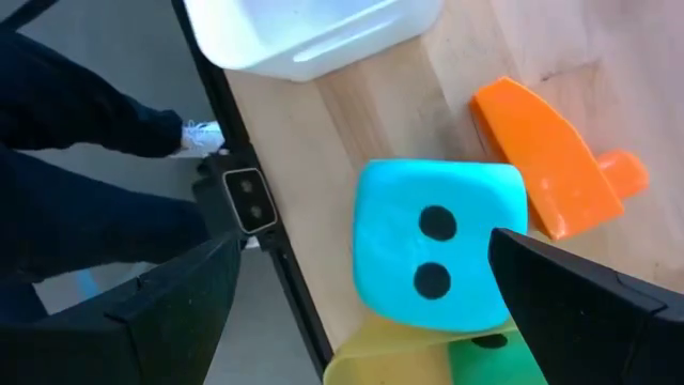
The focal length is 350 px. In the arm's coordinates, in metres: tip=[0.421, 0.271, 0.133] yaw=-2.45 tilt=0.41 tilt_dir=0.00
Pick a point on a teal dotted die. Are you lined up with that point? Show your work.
Teal dotted die: pixel (433, 203)
Spot straight below the gripper: (402, 220)
Error right in the image ≈ 0.014 m
Error up in the image ≈ 0.008 m
Image right, in the arm's axes = (cos(yaw), sin(yaw)) = (cos(-2.45), sin(-2.45)) = (-0.770, -0.638)
Image up, in the arm's axes = (-sin(yaw), cos(yaw)) = (0.638, -0.770)
Move = error right × image right + error up × image up = 0.014 × (-0.770, -0.638) + 0.008 × (0.638, -0.770) = (-0.006, -0.015) m
New position = tip + move = (0.421, 0.271) + (-0.006, -0.015) = (0.415, 0.256) m
Distance to move = √((-0.006)² + (-0.015)²) = 0.016 m
Lined up (within 0.02 m)? 0.016 < 0.02, so yes
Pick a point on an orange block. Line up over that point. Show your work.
Orange block: pixel (578, 185)
Spot straight below the gripper: (402, 220)
Error right in the image ≈ 0.087 m
Error up in the image ≈ 0.014 m
Image right, in the arm's axes = (cos(yaw), sin(yaw)) = (cos(-2.45), sin(-2.45)) = (-0.770, -0.638)
Image up, in the arm's axes = (-sin(yaw), cos(yaw)) = (0.638, -0.770)
Move = error right × image right + error up × image up = 0.087 × (-0.770, -0.638) + 0.014 × (0.638, -0.770) = (-0.058, -0.066) m
New position = tip + move = (0.421, 0.271) + (-0.058, -0.066) = (0.363, 0.205) m
Distance to move = √((-0.058)² + (-0.066)²) = 0.088 m
Lined up before moving (within 0.02 m)? 0.088 ≥ 0.02, so no
